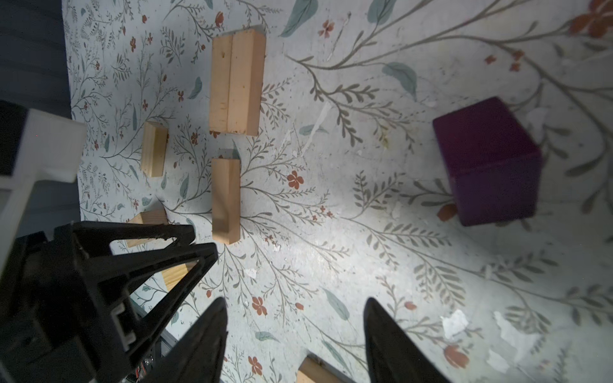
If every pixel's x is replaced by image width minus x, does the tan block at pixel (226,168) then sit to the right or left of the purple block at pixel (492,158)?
right

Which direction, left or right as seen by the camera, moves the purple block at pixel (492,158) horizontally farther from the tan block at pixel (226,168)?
right

